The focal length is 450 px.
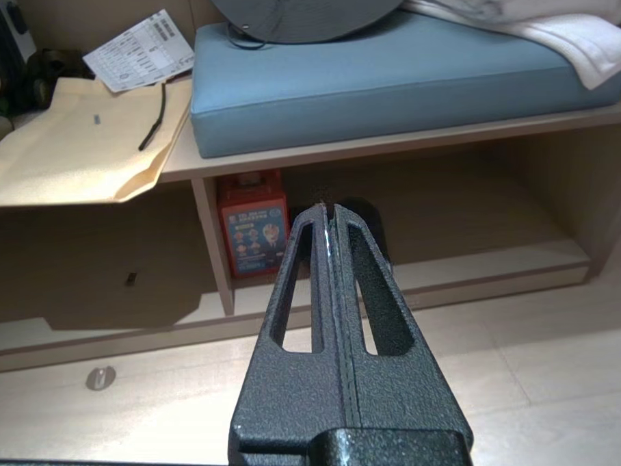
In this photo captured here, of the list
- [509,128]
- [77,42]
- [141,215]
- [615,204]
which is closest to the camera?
[509,128]

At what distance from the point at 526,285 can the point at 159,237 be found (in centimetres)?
86.1

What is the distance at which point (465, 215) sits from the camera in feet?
3.68

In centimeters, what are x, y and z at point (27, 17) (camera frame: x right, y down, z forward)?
(-61.7, -47.1, 94.5)

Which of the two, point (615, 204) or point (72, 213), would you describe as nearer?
point (615, 204)

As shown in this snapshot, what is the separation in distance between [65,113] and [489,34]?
796mm

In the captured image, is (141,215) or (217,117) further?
(141,215)

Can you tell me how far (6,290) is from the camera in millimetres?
981

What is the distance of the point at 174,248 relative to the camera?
1065 millimetres

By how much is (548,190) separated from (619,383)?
1.509 feet

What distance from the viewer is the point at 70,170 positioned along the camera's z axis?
0.66 metres

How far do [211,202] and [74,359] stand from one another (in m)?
0.48

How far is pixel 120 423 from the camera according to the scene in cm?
81.7

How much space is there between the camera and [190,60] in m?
0.99

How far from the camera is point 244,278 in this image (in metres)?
0.98

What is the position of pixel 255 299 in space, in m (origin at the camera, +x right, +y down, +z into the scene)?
(-0.117, 0.140, 0.940)

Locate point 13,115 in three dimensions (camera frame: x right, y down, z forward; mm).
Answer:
(-589, -234, 855)

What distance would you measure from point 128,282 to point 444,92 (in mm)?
754

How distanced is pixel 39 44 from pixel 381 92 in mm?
804

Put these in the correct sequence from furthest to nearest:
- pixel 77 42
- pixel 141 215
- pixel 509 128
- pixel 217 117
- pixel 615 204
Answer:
1. pixel 141 215
2. pixel 77 42
3. pixel 615 204
4. pixel 509 128
5. pixel 217 117

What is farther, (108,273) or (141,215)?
(141,215)

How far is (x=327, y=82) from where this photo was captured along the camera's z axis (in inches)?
27.14

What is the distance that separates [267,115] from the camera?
2.220 feet
